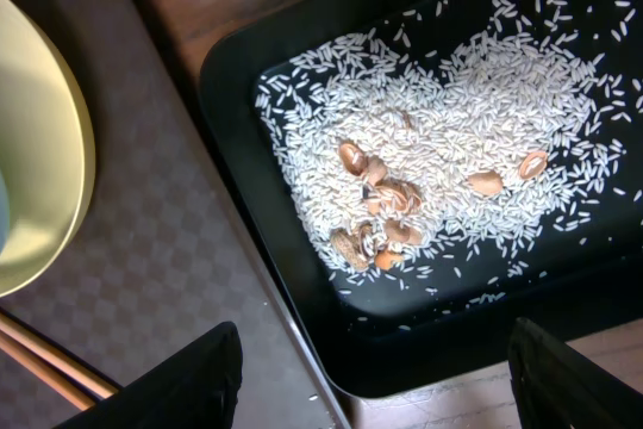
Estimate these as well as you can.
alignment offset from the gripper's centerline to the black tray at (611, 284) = right by 0.13 m, then down by 0.05 m
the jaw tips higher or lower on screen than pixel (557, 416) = higher
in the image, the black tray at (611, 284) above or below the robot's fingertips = above
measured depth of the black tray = 0.21 m
